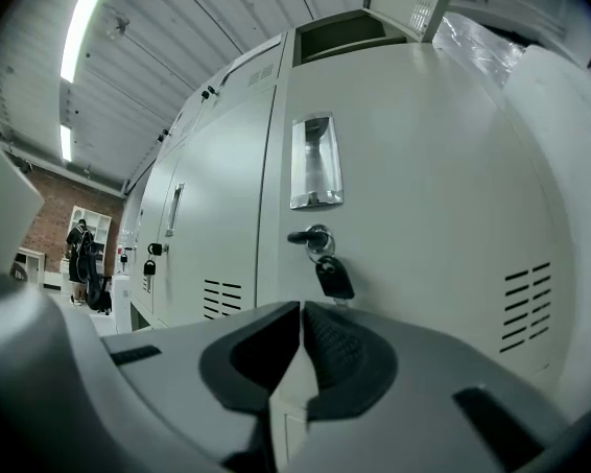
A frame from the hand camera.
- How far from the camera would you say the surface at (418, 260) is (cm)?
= 9.1
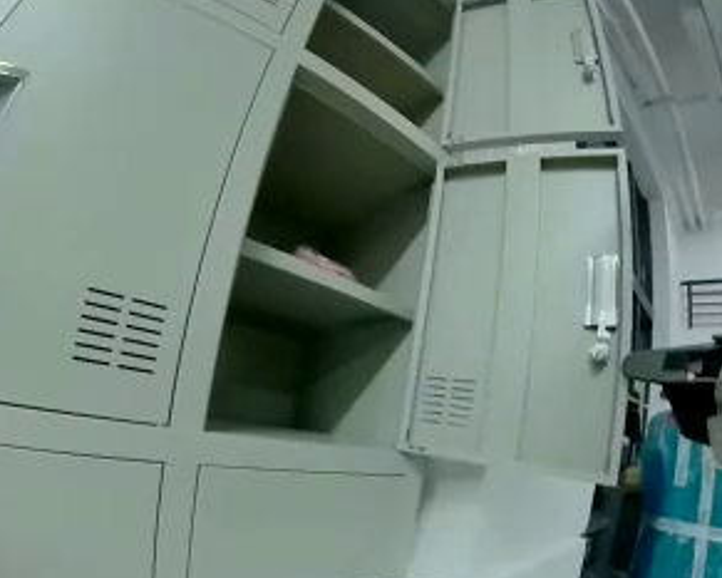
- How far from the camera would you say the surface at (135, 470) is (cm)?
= 25.6
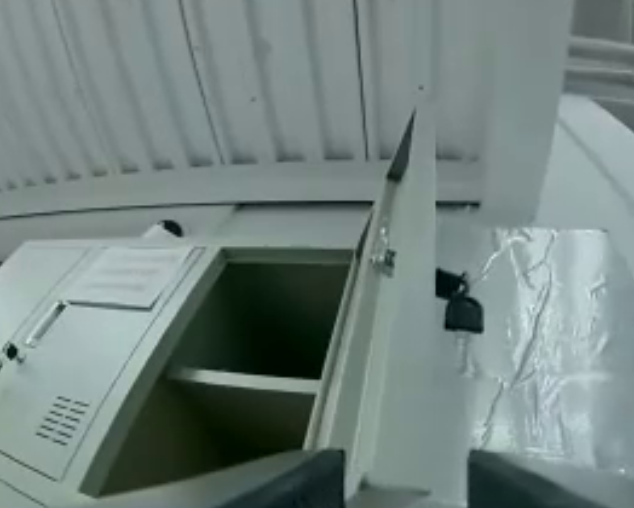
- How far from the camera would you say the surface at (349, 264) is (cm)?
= 59.2
